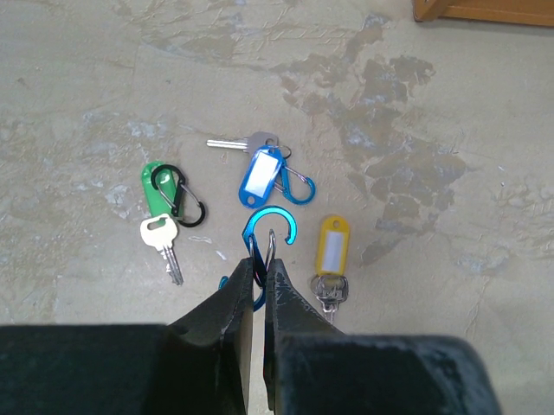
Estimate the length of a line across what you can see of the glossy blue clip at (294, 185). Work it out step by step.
Physical span ~ 2.9 cm
Opposite edges: (280, 175), (312, 198)
Apparent span = sqrt((312 - 280)**2 + (198 - 175)**2) = 39 px
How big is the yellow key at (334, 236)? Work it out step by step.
Physical span ~ 4.4 cm
Opposite edges: (329, 274), (337, 215)
Apparent span = sqrt((337 - 329)**2 + (274 - 215)**2) = 60 px
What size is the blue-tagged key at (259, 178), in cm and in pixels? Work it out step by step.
Physical span ~ 4.8 cm
Opposite edges: (248, 207), (273, 146)
Apparent span = sqrt((273 - 248)**2 + (207 - 146)**2) = 66 px
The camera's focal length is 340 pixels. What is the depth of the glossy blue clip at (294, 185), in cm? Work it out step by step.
Distance from the camera = focal length * physical span / apparent span = 340 * 2.9 / 39 = 25.3 cm
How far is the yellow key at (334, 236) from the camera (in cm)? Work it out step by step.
Distance from the camera = focal length * physical span / apparent span = 340 * 4.4 / 60 = 24.9 cm
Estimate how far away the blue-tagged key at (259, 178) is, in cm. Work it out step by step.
Distance from the camera = focal length * physical span / apparent span = 340 * 4.8 / 66 = 24.7 cm
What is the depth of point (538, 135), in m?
0.28
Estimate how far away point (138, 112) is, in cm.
25.2
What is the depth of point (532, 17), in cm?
26.4
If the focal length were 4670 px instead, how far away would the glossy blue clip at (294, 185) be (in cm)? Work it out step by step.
Distance from the camera = focal length * physical span / apparent span = 4670 * 2.9 / 39 = 347.3 cm
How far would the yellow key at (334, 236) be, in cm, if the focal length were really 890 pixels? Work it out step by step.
Distance from the camera = focal length * physical span / apparent span = 890 * 4.4 / 60 = 65.3 cm
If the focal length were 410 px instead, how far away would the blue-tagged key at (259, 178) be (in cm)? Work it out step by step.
Distance from the camera = focal length * physical span / apparent span = 410 * 4.8 / 66 = 29.8 cm
